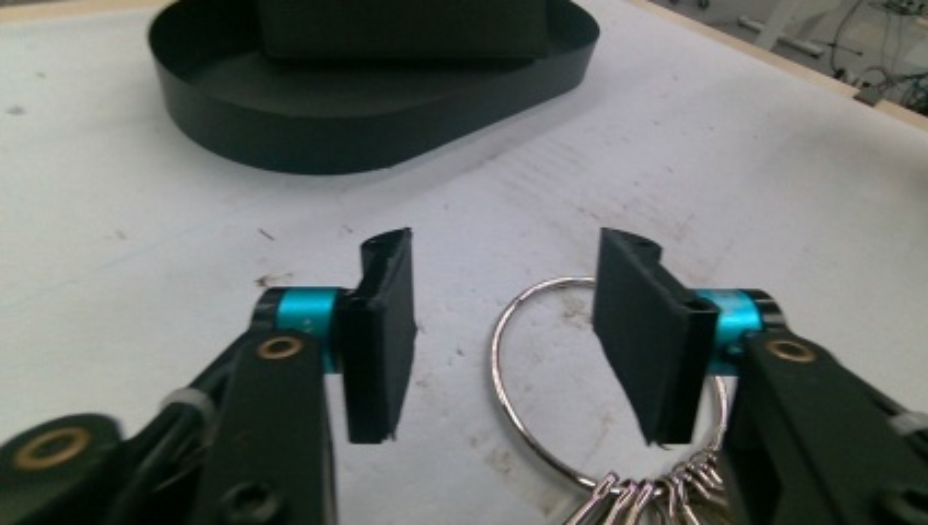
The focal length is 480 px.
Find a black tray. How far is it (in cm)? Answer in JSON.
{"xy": [349, 97], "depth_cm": 26.8}
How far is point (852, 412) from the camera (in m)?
0.059
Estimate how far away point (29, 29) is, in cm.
26.2
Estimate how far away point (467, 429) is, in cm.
14.6
